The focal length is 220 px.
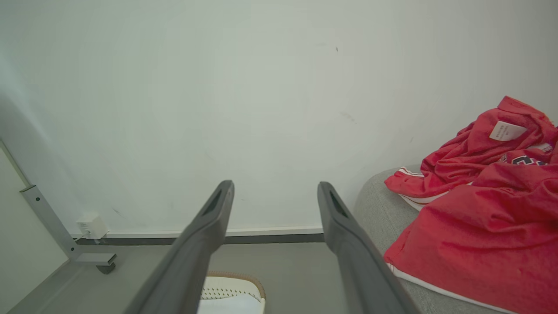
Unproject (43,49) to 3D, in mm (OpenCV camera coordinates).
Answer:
(-703, -375, 600)

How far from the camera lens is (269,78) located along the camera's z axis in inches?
21.53

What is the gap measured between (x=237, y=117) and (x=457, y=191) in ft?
1.70

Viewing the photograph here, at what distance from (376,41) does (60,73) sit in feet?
2.98

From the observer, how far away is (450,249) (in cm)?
22.0

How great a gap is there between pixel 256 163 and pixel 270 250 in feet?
1.09

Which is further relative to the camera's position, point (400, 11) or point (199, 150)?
point (199, 150)

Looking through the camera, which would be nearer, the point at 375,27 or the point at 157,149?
the point at 375,27

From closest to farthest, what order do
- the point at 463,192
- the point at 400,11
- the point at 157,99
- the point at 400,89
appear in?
the point at 463,192, the point at 400,11, the point at 400,89, the point at 157,99

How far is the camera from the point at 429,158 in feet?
1.07

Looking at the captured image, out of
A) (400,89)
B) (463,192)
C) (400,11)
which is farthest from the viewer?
(400,89)

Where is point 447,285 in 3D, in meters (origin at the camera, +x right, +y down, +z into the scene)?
(0.181, 0.119, 0.214)

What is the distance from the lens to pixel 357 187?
0.65 meters

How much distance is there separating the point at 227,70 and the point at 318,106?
9.94 inches

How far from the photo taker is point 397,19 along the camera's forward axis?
17.73 inches

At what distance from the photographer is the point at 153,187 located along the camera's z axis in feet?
2.53

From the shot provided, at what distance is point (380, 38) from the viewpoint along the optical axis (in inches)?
18.55

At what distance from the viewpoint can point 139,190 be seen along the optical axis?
78.6 centimetres

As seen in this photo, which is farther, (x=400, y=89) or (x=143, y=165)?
(x=143, y=165)

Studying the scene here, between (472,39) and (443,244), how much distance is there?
0.50 m

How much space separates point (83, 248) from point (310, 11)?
126.1 cm

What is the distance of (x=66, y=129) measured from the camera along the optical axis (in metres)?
0.72

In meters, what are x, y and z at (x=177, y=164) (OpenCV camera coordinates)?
(-0.330, -0.029, 0.709)
